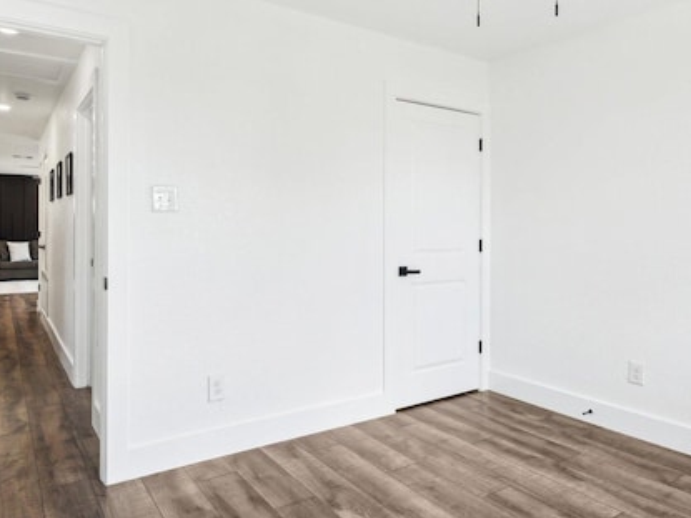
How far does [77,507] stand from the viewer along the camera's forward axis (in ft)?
7.79

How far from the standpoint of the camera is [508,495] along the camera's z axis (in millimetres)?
2535

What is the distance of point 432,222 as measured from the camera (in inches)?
150

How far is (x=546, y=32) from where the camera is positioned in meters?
3.43

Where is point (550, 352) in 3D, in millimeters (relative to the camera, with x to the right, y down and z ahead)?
(1392, 630, 3737)

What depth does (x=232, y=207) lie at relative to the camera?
2902 millimetres

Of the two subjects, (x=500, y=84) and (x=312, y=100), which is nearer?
(x=312, y=100)

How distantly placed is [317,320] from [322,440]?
68 centimetres

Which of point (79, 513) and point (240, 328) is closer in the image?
point (79, 513)

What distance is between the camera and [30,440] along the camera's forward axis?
309 cm

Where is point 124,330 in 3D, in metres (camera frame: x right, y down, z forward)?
(-1.07, 0.34, 2.59)

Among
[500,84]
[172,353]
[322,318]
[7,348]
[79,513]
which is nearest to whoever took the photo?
[79,513]

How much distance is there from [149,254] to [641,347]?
284 cm

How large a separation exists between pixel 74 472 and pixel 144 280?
103cm

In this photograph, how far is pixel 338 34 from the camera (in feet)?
10.7

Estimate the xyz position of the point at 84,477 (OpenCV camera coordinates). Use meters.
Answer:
(-1.29, 1.07, 2.66)

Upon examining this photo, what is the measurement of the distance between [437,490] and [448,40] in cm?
275

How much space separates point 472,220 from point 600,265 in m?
0.95

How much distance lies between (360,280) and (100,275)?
5.01 ft

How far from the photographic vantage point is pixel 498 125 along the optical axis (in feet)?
13.2

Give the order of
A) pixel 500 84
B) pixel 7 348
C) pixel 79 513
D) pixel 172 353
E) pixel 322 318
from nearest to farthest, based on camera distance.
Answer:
1. pixel 79 513
2. pixel 172 353
3. pixel 322 318
4. pixel 500 84
5. pixel 7 348

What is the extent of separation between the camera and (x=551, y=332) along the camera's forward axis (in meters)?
3.72

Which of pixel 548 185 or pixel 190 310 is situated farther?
pixel 548 185
